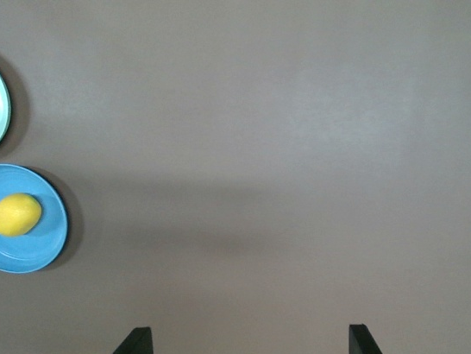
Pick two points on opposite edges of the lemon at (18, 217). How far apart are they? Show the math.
Actual size ≈ 7.5 cm
Opposite edges: (18, 192), (18, 236)
Size in pixels = 236 - 192 = 44 px
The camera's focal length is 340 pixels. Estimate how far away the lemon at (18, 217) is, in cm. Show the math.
Distance = focal length * actual size / size in pixels = 340 * 7.5 / 44 = 58.0 cm
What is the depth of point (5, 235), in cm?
57.0
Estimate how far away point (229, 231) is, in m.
0.60
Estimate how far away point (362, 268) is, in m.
0.60
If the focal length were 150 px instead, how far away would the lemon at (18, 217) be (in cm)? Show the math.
Distance = focal length * actual size / size in pixels = 150 * 7.5 / 44 = 25.6 cm
